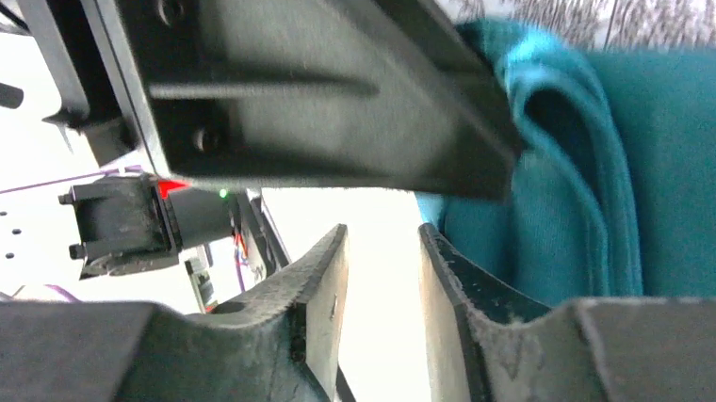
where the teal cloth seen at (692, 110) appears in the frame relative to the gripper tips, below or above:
above
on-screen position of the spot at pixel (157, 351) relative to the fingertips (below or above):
below
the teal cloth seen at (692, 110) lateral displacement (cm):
5.7 right
